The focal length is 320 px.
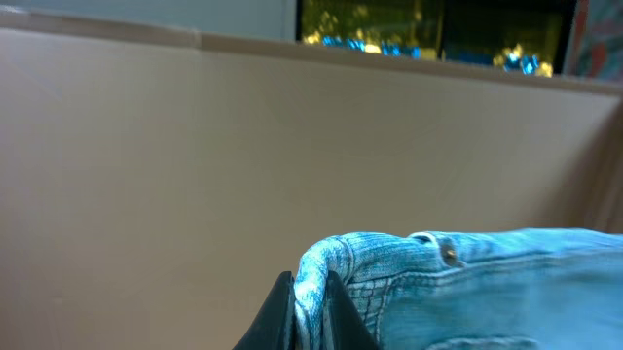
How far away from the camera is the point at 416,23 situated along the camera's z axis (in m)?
1.34

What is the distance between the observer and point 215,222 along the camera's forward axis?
1.752 ft

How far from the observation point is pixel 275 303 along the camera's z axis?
7.3 centimetres

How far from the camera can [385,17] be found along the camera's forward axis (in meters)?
1.32

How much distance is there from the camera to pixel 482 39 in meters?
1.38

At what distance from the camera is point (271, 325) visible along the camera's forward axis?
0.06 metres
